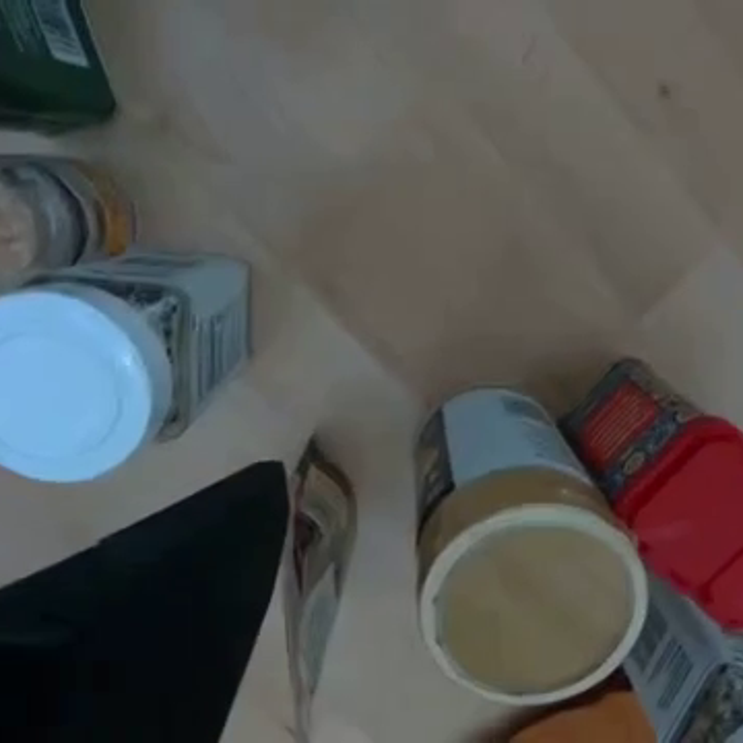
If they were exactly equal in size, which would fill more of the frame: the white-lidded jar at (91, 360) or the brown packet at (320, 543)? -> the white-lidded jar
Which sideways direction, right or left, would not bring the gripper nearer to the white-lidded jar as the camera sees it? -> right
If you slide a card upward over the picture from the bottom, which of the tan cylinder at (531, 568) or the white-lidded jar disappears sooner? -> the tan cylinder
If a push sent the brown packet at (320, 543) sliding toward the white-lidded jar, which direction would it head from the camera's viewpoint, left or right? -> left
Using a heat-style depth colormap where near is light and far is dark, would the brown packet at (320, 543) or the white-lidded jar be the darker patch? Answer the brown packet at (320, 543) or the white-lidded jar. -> the brown packet
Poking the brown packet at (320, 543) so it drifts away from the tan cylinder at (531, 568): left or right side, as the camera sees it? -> right
